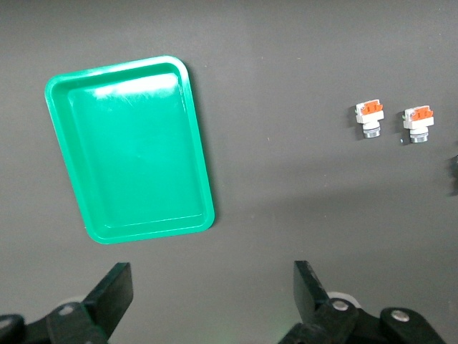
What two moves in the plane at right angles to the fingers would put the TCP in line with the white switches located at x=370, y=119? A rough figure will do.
Translate 254 mm to the right and 131 mm up.

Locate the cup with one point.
The camera can't see the cup from here.

